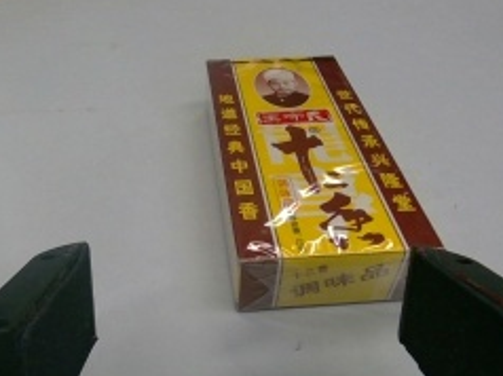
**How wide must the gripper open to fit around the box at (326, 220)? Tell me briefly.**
0.059 meters or so.

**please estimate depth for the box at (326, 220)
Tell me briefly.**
0.133 meters or so.

